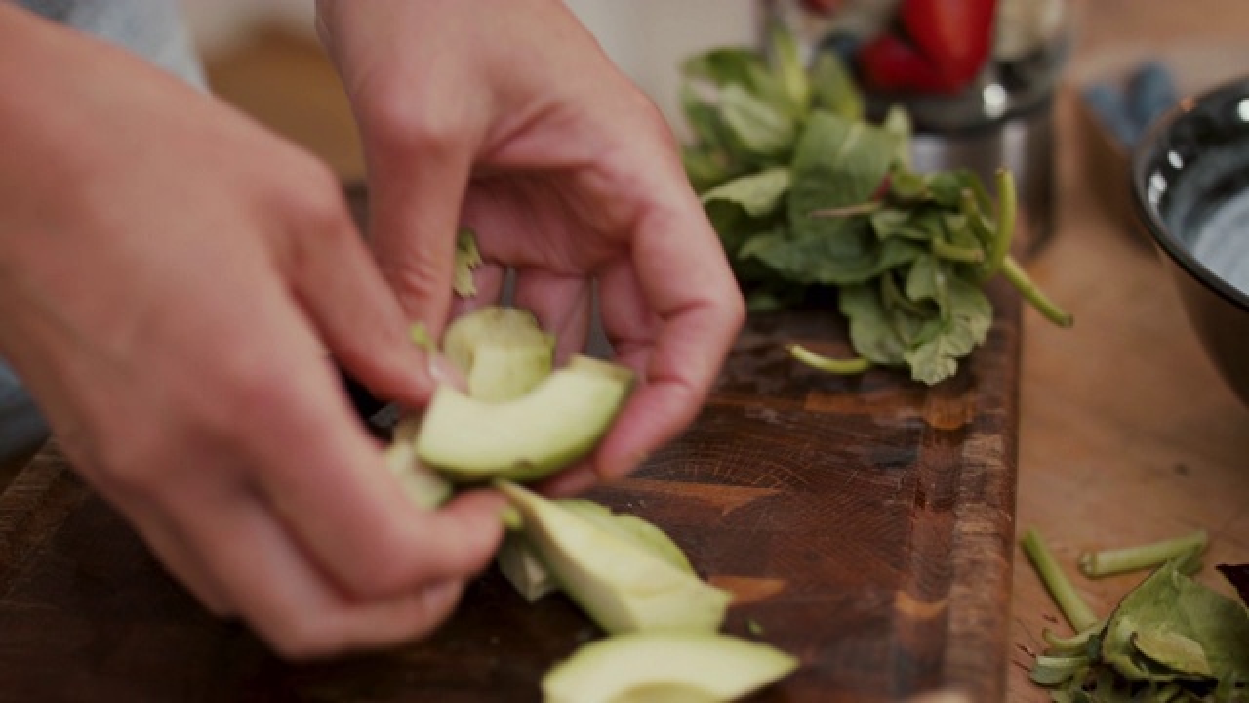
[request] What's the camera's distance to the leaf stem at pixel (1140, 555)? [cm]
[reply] 82.6 centimetres
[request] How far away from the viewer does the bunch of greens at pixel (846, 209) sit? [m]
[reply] 0.903 metres
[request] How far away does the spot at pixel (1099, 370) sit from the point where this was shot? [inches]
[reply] 37.9 inches
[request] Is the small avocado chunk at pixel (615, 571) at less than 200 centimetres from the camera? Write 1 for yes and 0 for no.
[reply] 1
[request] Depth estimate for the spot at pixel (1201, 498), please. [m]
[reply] 0.865 metres
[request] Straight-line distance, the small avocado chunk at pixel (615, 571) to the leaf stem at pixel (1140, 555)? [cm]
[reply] 23.3 centimetres
